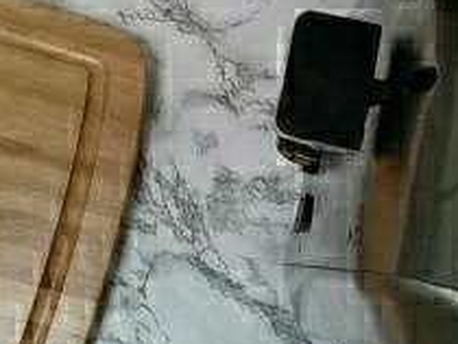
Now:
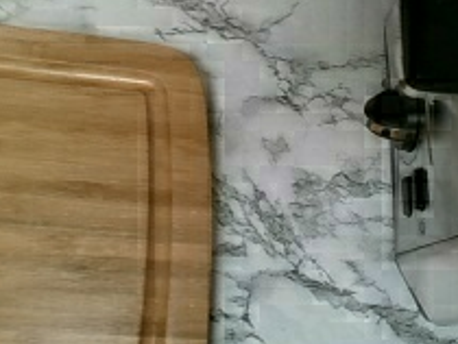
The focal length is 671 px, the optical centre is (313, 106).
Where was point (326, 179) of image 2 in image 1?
[245, 180]
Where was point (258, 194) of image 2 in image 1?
[179, 182]
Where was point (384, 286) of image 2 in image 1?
[275, 287]
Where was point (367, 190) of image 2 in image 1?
[281, 198]
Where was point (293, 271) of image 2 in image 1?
[195, 257]
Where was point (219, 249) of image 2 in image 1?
[131, 224]
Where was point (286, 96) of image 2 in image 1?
[227, 97]
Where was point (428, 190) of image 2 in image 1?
[312, 216]
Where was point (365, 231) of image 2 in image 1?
[269, 234]
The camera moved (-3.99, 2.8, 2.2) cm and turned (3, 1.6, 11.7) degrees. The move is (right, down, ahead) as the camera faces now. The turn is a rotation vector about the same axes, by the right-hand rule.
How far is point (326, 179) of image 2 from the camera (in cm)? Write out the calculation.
Same point in image 1: (245, 180)
Lens distortion: small
Without the rotation = (245, 180) rotated by (-3, -1.6, -11.7) degrees = (246, 230)
Disparity in x = 246 - 326 = -80 px
Pixels from centre = 246 - 313 = -67 px
Depth = (focal length * move right - pixels from centre * move ahead) / disparity = (671 * (-3.99) - (-67) * 2.2) / (-80) = (-2677.29 - (-147.4)) / (-80) = -2529.89 / (-80) = 31.6 cm
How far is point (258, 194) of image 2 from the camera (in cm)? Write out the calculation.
Same point in image 1: (179, 182)
Lens distortion: small
Without the rotation = (179, 182) rotated by (-3, -1.6, -11.7) degrees = (180, 246)
Disparity in x = 180 - 258 = -78 px
Pixels from centre = 180 - 313 = -133 px
Depth = (focal length * move right - pixels from centre * move ahead) / disparity = (671 * (-3.99) - (-133) * 2.2) / (-78) = (-2677.29 - (-292.6)) / (-78) = -2384.69 / (-78) = 30.6 cm
